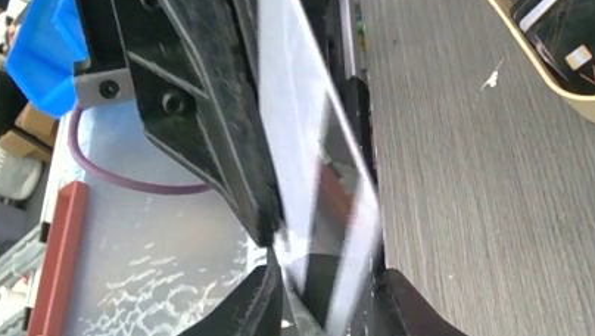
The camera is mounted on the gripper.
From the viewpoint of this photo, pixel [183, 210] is 63.1 centimeters away.
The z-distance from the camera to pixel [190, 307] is 55.8 centimeters.
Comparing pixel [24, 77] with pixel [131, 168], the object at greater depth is pixel [24, 77].
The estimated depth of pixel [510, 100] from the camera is 38.5 centimeters.
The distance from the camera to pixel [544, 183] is 34.6 centimeters.
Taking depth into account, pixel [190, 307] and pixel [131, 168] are 25.6 centimeters apart.
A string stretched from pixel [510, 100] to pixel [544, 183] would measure 6.4 centimeters.
